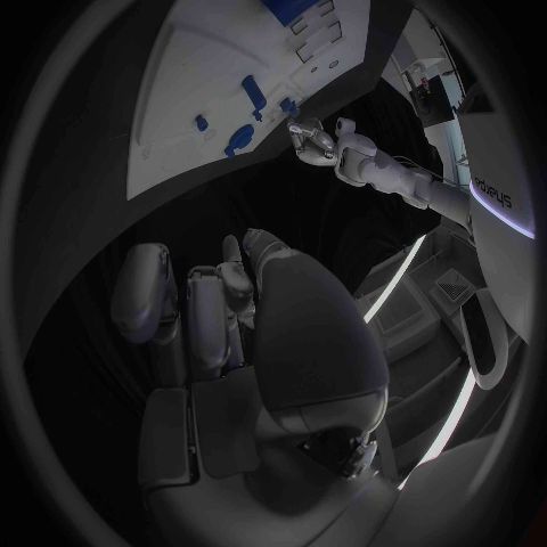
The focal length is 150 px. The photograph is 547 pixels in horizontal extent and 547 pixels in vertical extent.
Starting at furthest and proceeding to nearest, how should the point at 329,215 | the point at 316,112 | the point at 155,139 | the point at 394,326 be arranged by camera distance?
the point at 394,326, the point at 329,215, the point at 316,112, the point at 155,139

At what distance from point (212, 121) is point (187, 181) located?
19.0cm

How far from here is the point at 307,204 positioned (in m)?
0.91

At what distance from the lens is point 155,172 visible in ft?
0.57

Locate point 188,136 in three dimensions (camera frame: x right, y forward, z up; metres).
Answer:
(-0.111, 0.163, 0.151)

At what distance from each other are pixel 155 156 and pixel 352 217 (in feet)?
3.79

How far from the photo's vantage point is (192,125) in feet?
0.49

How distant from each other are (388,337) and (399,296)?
69.6cm

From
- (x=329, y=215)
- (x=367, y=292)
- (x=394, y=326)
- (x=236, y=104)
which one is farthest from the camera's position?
(x=367, y=292)

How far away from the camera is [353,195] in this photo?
945 mm

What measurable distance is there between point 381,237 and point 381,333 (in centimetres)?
179.0

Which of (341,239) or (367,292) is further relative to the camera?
(367,292)

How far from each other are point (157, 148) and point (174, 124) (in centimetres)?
3.6

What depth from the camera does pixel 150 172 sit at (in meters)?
0.17

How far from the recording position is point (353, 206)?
0.97 metres

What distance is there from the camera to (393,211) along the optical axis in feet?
3.53

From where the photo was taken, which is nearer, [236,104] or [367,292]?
[236,104]

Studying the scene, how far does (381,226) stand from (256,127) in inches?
50.24

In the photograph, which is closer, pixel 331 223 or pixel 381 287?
pixel 331 223

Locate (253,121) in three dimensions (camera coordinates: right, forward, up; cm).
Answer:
(-3.2, 25.6, 24.9)

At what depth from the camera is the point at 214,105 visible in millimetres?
142

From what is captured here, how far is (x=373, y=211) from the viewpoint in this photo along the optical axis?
3.353 feet

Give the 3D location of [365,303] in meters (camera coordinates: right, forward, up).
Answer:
(2.022, 2.855, -0.518)
